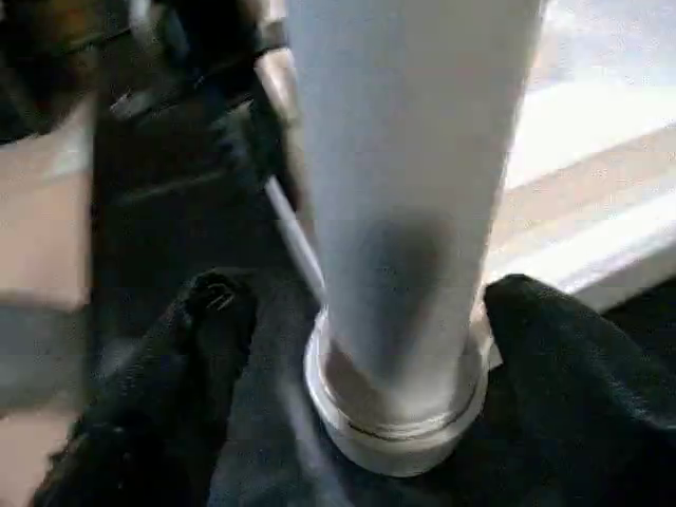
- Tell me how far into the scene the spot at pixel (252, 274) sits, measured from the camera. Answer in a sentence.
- The spot at pixel (252, 274) is at a depth of 10.2 in.
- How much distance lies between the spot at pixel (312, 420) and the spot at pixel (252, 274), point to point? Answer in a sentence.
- The vector from the spot at pixel (312, 420) to the spot at pixel (252, 274) has a length of 3.9 in.
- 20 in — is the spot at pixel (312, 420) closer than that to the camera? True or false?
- True.
